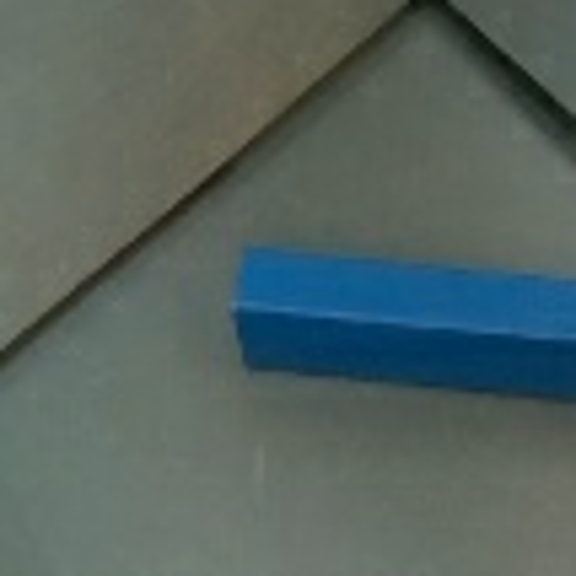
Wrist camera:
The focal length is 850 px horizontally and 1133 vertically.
I'm wondering how far the spot at pixel (250,131) is from the spot at pixel (255,465). Measure in cm.
Answer:
11.5 cm
I'm wondering how far the spot at pixel (535,271) is from the spot at pixel (524,357). Measure in cm.
Answer:
5.0 cm
I'm wondering how far the spot at pixel (239,164) is from the spot at pixel (244,18). Measure in cm.
Answer:
4.7 cm
Estimate the distance from the camera to the spot at pixel (239,164). Measure in cm.
Answer:
37.3 cm
What's the z-distance of the spot at pixel (250,131) from the camera (cm)?
Answer:
37.0 cm
Find the depth of the spot at pixel (244,18). Measure in cm.
Answer:
36.5 cm
Along the viewing direction, how far away is the spot at pixel (535,271) (cm)?
Answer:
33.3 cm
